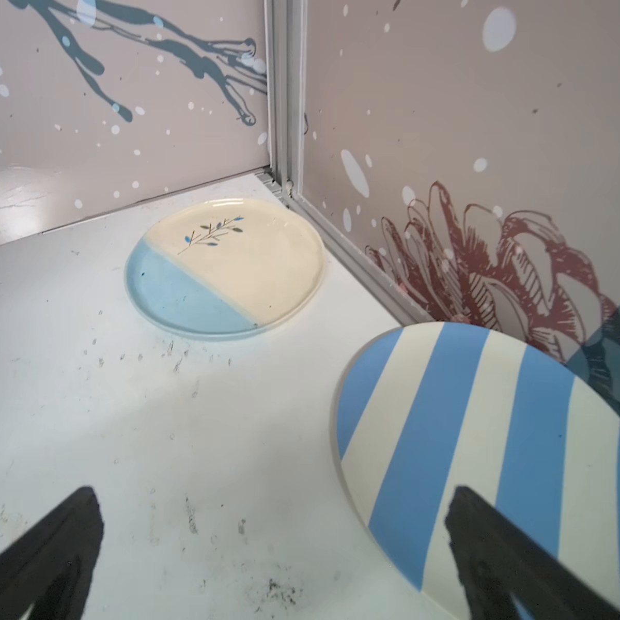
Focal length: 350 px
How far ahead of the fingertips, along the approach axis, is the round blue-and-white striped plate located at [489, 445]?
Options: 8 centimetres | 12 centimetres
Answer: 12 centimetres
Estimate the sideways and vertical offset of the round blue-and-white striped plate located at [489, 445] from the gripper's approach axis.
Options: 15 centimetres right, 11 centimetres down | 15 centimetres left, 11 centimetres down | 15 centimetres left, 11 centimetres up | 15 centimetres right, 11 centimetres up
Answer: 15 centimetres right, 11 centimetres down
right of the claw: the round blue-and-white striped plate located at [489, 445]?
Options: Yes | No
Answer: Yes
